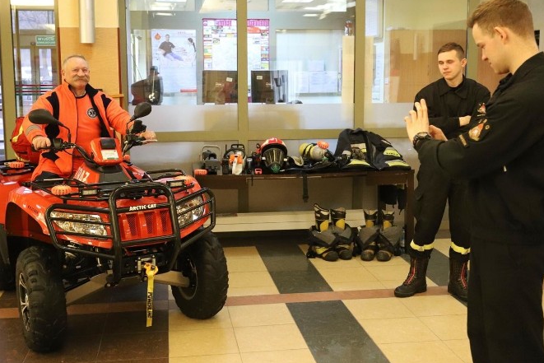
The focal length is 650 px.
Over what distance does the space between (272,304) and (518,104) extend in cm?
248

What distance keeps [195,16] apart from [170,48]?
1.16 feet

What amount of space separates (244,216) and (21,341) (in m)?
2.42

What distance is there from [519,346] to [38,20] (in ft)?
16.3

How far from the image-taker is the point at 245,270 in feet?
15.9

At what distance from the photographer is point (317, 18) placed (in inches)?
230

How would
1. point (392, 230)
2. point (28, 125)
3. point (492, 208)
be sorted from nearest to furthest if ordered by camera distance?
point (492, 208)
point (28, 125)
point (392, 230)

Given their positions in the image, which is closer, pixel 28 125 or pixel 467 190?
pixel 467 190

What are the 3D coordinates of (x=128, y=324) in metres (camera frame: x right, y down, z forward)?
(-0.83, 0.83, 3.76)

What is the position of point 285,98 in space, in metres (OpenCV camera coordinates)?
(0.12, -0.76, 5.86)

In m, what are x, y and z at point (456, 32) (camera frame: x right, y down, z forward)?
(1.72, -1.39, 6.06)

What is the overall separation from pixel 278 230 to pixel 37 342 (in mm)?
2778

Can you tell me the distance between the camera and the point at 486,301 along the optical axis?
6.97 feet

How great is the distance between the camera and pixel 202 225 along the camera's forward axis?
3.53 meters

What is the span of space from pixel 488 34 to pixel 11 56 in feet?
15.2

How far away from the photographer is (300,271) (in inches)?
190

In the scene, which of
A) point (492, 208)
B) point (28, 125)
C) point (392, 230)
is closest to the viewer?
point (492, 208)

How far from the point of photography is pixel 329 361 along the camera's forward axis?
3262mm

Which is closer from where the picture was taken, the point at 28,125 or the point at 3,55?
the point at 28,125

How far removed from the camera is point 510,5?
2033 millimetres

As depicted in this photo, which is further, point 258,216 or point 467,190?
point 258,216

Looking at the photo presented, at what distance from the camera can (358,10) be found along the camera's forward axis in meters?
5.81

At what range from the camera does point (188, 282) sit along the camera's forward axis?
11.8 feet
